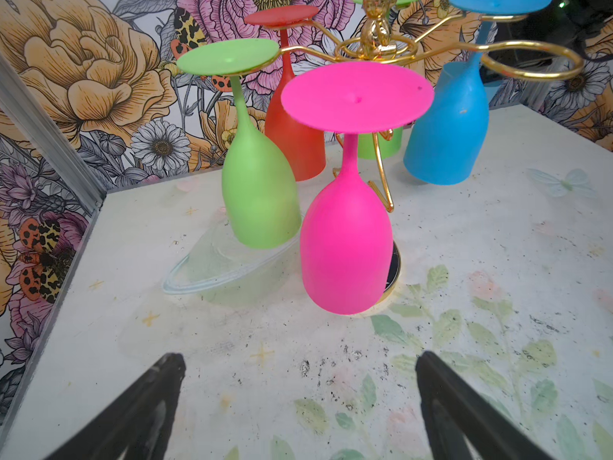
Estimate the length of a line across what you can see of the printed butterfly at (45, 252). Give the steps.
Real size ≈ 13.6 cm
Edges: (45, 299), (46, 222)
Apparent size = √((46 − 45)² + (299 − 222)²) = 77 px
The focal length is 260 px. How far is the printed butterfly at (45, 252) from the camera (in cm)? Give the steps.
Depth = focal length × real size / apparent size = 260 × 13.6 / 77 = 45.9 cm
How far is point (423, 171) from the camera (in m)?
0.323
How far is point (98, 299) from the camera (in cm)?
42.3
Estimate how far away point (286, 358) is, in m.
0.342
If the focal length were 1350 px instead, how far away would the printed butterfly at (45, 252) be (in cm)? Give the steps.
Depth = focal length × real size / apparent size = 1350 × 13.6 / 77 = 238.4 cm
